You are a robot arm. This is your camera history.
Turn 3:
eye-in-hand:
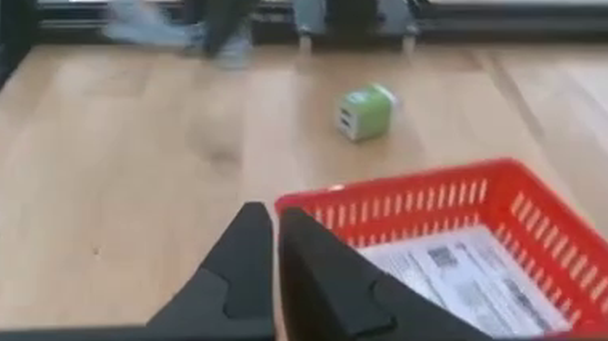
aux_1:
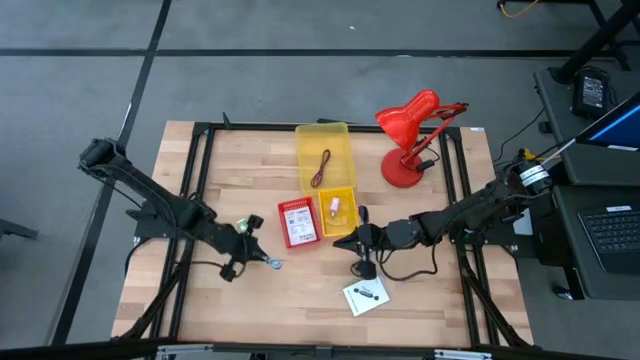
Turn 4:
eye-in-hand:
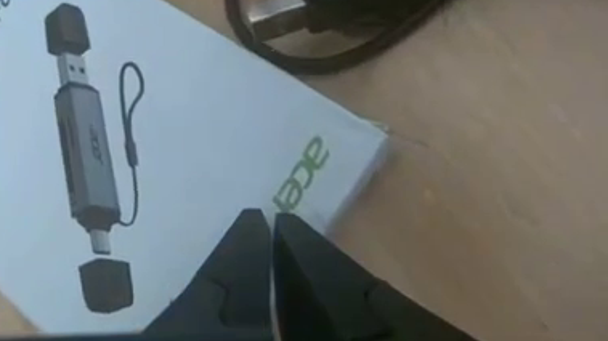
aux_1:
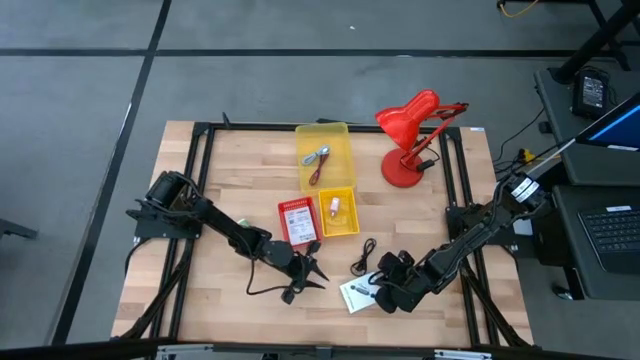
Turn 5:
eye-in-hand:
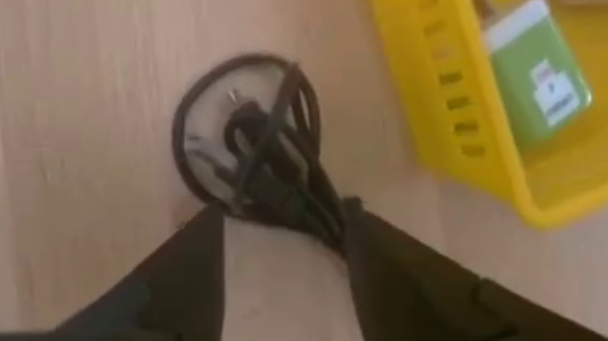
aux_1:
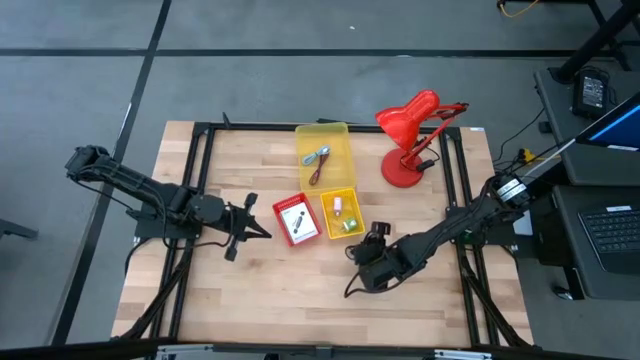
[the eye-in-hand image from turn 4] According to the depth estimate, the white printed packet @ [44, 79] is 12.7 cm from the camera.
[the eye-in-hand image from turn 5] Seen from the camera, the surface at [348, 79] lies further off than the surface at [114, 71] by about 3.1 cm.
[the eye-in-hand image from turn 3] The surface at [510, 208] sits 32.9 cm from the camera.
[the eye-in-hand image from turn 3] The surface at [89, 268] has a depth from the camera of 30.7 cm.
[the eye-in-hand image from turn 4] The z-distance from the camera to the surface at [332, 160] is 11.1 cm.
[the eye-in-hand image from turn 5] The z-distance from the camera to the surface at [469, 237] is 20.0 cm.
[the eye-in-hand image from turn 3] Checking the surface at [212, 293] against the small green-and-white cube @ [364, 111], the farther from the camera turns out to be the small green-and-white cube @ [364, 111].
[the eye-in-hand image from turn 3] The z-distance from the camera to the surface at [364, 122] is 42.3 cm.
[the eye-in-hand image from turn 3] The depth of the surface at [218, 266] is 7.7 cm.
